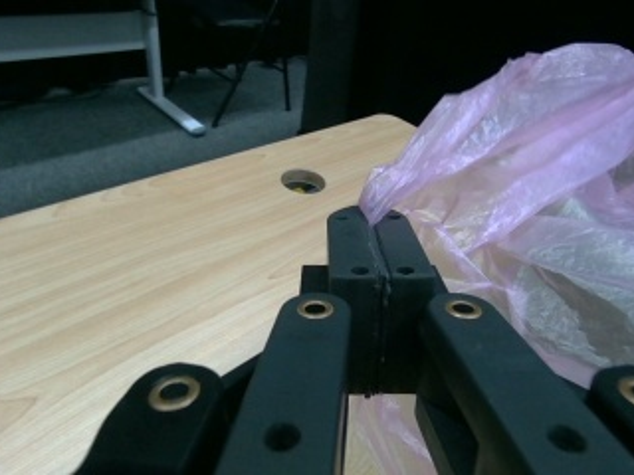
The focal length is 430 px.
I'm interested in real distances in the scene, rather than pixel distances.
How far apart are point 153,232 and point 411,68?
48.08 inches

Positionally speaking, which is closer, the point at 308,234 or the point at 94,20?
the point at 308,234

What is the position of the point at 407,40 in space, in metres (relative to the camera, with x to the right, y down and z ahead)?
(0.286, -0.624, 1.349)

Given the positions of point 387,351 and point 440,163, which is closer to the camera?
point 387,351

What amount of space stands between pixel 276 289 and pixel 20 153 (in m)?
1.632

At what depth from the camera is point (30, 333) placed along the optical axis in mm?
285

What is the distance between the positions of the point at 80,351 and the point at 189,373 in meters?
0.261

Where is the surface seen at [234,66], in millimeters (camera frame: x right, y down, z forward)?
(-460, -962, 2421)

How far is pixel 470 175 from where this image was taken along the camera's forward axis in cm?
14.2

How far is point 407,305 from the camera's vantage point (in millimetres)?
84

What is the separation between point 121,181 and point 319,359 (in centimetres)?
163.3

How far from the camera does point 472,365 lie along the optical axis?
0.199 feet

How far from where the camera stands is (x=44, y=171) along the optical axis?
1.505 m

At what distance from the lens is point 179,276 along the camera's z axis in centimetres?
34.3

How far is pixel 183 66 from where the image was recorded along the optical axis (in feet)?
7.328

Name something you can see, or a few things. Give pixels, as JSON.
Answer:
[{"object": "pink film", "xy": [543, 169]}]

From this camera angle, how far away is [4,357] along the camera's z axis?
27.0cm

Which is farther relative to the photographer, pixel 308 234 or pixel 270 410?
pixel 308 234
